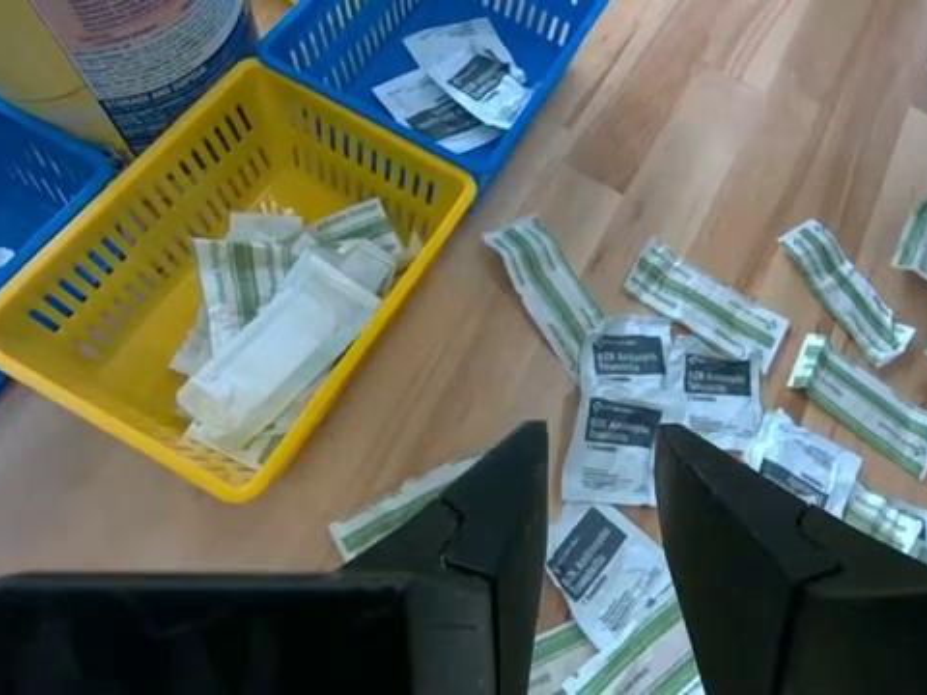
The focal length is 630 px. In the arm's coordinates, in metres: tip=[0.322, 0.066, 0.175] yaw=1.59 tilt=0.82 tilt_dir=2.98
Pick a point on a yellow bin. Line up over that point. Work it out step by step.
Yellow bin: pixel (124, 261)
Going straight down, the gripper lands at: (500, 575)
Gap right in the image ≈ -0.158 m
Gap up in the image ≈ 0.110 m
Image right, in the arm's axes = (cos(yaw), sin(yaw)) = (cos(1.59), sin(1.59)) = (-0.019, 1.000)
Image up, in the arm's axes = (-sin(yaw), cos(yaw)) = (-1.000, -0.019)
Move = gap right × image right + gap up × image up = -0.158 × (-0.019, 1.000) + 0.110 × (-1.000, -0.019) = (-0.107, -0.160) m
New position = tip + move = (0.322, 0.066) + (-0.107, -0.160) = (0.215, -0.094) m
Distance to move = √((-0.107)² + (-0.160)²) = 0.192 m
Already lined up (within 0.02 m)? 0.192 ≥ 0.02, so no
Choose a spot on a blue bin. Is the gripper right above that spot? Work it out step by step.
Blue bin: pixel (530, 41)
Going straight down, the gripper lands at: (500, 575)
Gap right in the image ≈ 0.003 m
Gap up in the image ≈ 0.286 m
Image right, in the arm's axes = (cos(yaw), sin(yaw)) = (cos(1.59), sin(1.59)) = (-0.019, 1.000)
Image up, in the arm's axes = (-sin(yaw), cos(yaw)) = (-1.000, -0.019)
Move = gap right × image right + gap up × image up = 0.003 × (-0.019, 1.000) + 0.286 × (-1.000, -0.019) = (-0.286, -0.002) m
New position = tip + move = (0.322, 0.066) + (-0.286, -0.002) = (0.036, 0.064) m
Distance to move = √((-0.286)² + (-0.002)²) = 0.286 m
Lined up (within 0.02 m)? 0.286 ≥ 0.02, so no
